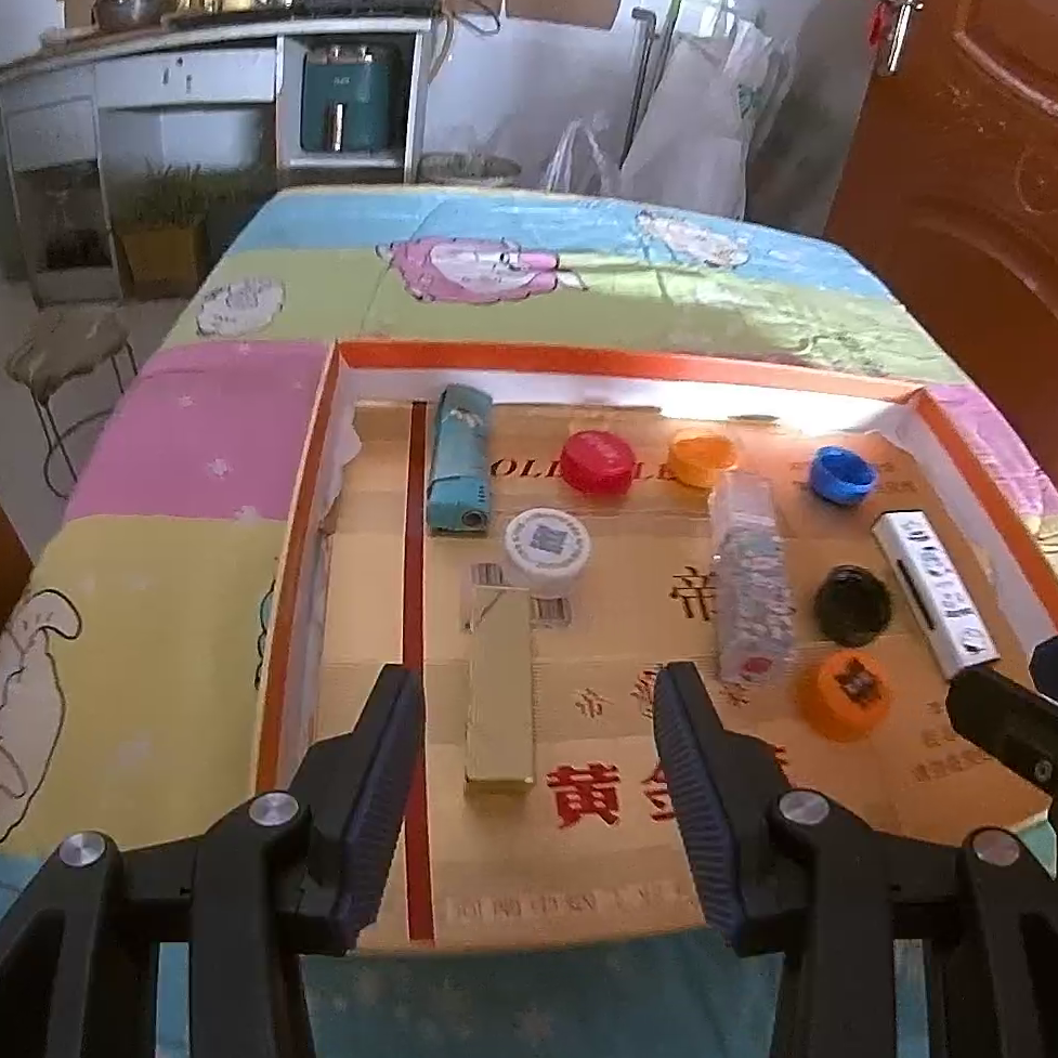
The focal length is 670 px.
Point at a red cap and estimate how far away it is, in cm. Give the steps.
Position in the image: (595, 462)
Endpoints: (559, 462), (635, 462)
Size in pixels = 635 - 559 = 76 px
Actual size: about 3.0 cm
Distance = focal length * actual size / size in pixels = 670 * 3.0 / 76 = 26.4 cm
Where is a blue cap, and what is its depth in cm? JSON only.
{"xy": [841, 478], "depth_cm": 28.7}
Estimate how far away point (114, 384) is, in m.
1.25
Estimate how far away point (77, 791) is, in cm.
14.5
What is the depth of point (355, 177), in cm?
148.2
